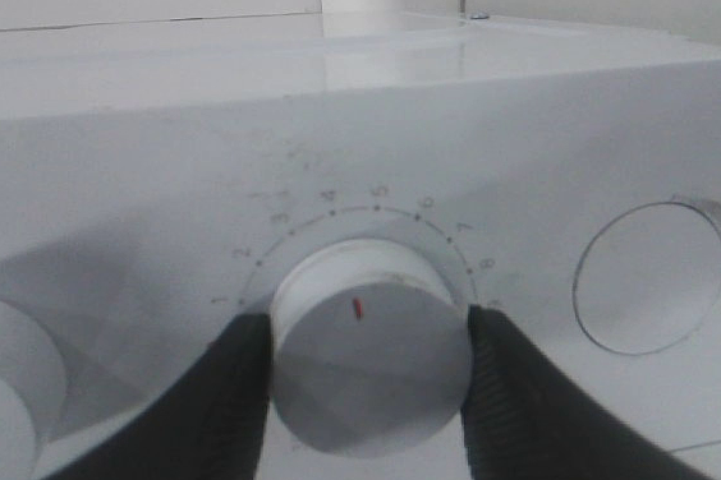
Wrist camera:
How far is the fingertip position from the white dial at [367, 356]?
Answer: about 11 mm
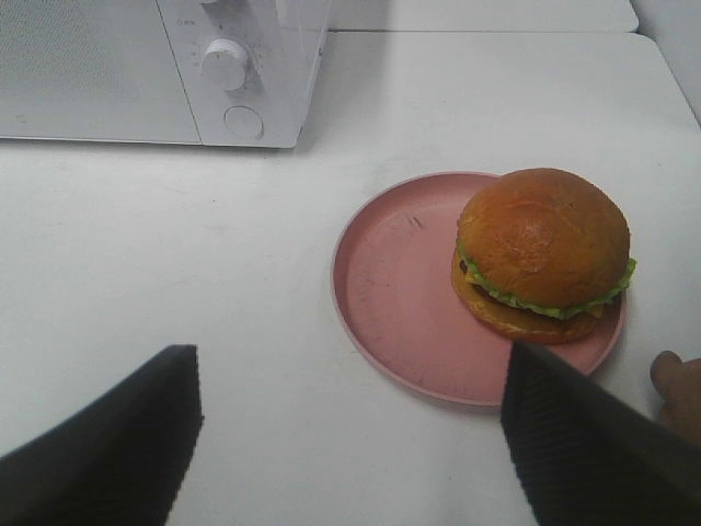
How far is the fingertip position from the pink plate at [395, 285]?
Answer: about 319 mm
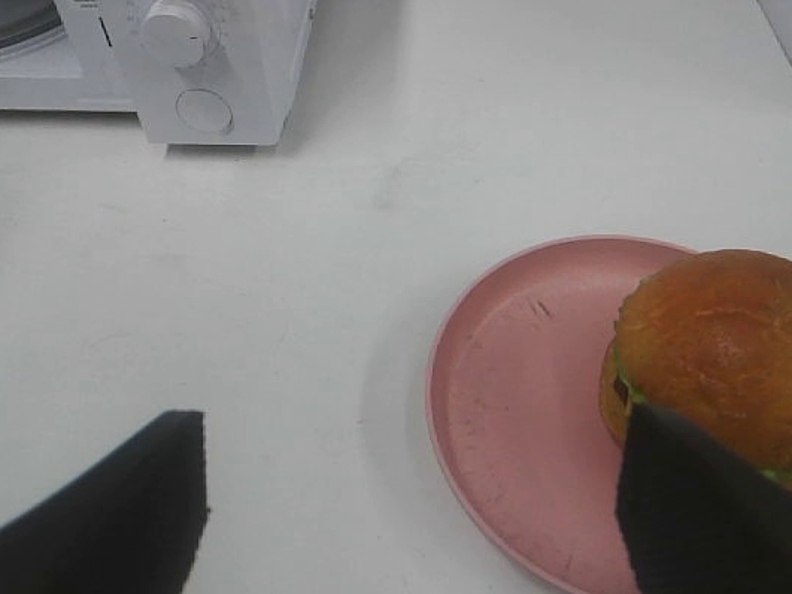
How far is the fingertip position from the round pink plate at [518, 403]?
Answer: about 283 mm
